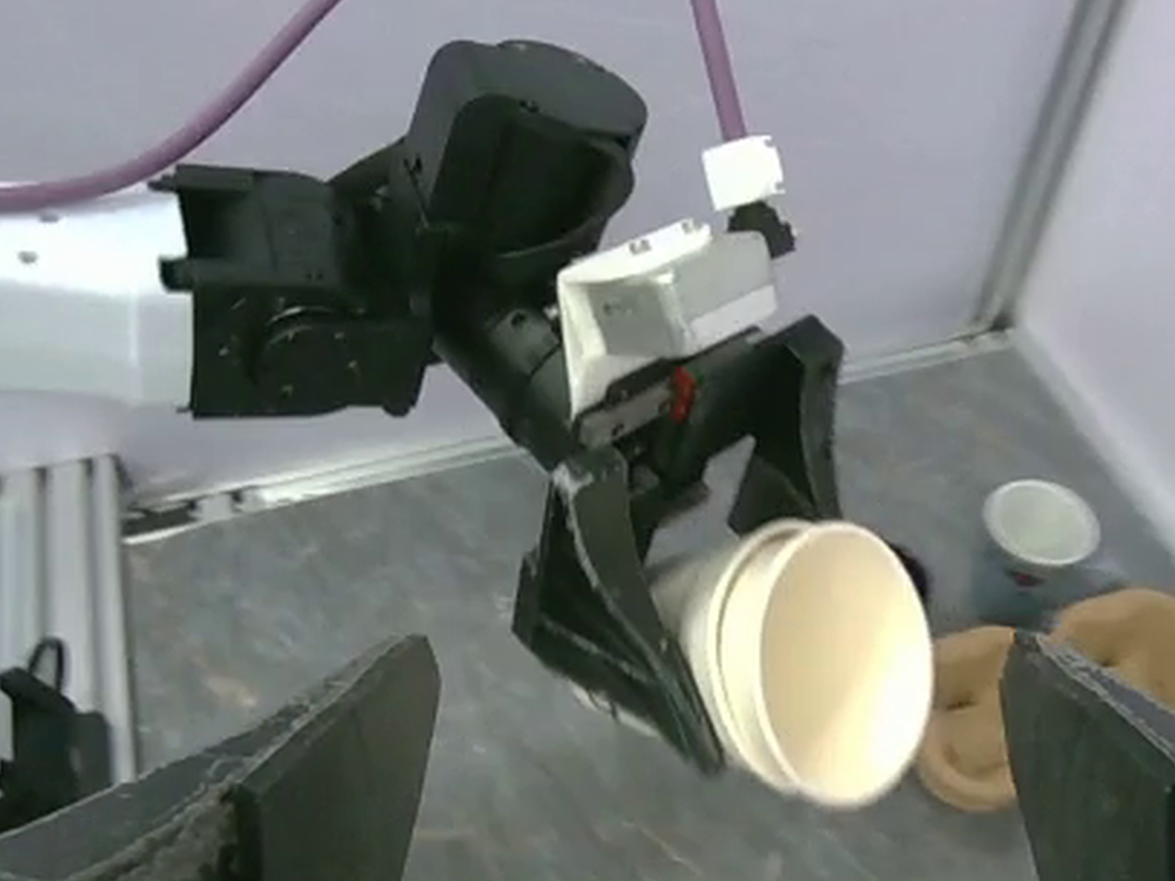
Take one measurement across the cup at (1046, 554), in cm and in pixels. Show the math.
Physical size ~ 7.2 cm
Edge pixels: (980, 554), (1098, 554)
Size in pixels = 1098 - 980 = 118 px
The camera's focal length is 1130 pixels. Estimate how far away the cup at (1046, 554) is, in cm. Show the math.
Distance from the camera = focal length * physical size / size in pixels = 1130 * 7.2 / 118 = 68.9 cm
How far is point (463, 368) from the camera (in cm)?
39.2
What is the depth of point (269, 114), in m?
0.66
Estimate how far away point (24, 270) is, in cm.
31.7
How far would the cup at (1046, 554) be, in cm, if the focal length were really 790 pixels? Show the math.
Distance from the camera = focal length * physical size / size in pixels = 790 * 7.2 / 118 = 48.2 cm
